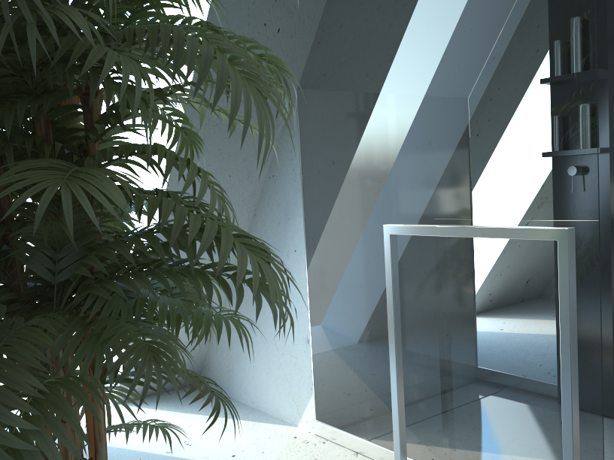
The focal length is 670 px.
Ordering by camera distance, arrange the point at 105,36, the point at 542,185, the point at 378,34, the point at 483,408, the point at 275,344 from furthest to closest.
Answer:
the point at 275,344
the point at 378,34
the point at 483,408
the point at 542,185
the point at 105,36

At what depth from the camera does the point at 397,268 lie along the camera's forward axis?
205 cm

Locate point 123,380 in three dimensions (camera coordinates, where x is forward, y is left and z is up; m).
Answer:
(1.19, 0.33, -0.27)

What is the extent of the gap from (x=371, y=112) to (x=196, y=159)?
71 cm

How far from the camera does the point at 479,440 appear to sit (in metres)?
1.98

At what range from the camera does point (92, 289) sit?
3.43 feet

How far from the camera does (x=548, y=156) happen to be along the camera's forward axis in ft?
5.62

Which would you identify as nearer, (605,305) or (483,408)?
(483,408)

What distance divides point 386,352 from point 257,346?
0.84 meters

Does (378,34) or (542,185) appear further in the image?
(378,34)

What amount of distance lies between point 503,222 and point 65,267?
1.20 m

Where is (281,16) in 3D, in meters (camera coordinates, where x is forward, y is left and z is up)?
(2.32, 0.09, 0.74)

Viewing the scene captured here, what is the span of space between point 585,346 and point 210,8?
4.96ft

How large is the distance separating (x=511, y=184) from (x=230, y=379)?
185 centimetres

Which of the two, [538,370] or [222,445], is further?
[222,445]

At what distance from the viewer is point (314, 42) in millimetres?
2447

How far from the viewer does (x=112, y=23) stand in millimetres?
1229

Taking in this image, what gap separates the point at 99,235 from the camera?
3.74 ft

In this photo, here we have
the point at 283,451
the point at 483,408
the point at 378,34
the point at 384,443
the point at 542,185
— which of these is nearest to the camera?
the point at 542,185

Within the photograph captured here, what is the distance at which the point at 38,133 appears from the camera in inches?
45.9

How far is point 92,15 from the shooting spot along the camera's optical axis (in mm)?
866

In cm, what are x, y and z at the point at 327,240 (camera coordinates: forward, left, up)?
(248, -8, -4)

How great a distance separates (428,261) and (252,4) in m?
1.03
